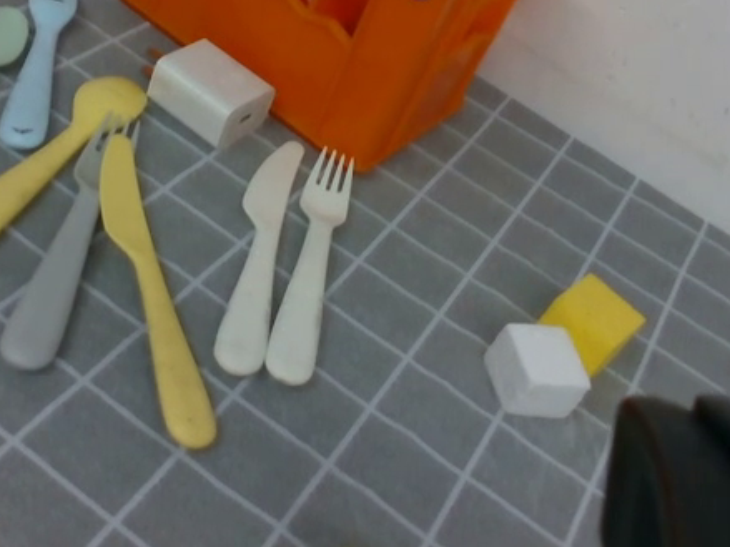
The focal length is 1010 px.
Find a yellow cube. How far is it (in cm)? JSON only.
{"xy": [599, 320], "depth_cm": 47.2}
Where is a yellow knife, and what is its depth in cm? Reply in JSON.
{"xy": [182, 393], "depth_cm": 39.3}
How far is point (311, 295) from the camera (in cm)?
45.9
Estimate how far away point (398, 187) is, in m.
0.555
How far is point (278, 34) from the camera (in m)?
0.541
